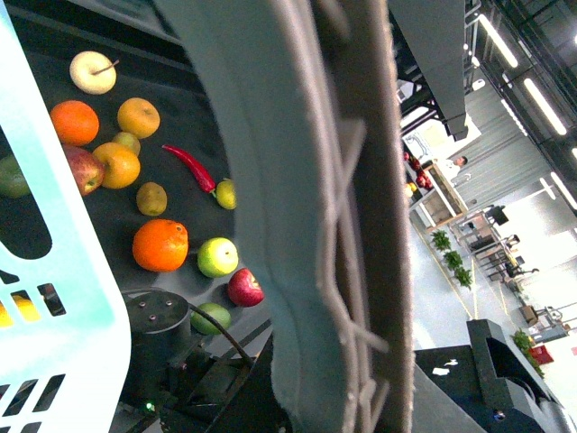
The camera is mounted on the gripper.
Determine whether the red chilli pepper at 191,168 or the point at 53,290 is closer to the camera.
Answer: the point at 53,290
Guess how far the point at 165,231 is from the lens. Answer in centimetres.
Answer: 60 cm
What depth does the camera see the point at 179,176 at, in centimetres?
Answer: 81 cm
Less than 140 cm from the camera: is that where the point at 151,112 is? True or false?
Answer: true
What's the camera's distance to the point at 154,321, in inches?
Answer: 11 in
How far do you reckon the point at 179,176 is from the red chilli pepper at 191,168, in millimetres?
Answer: 42 mm
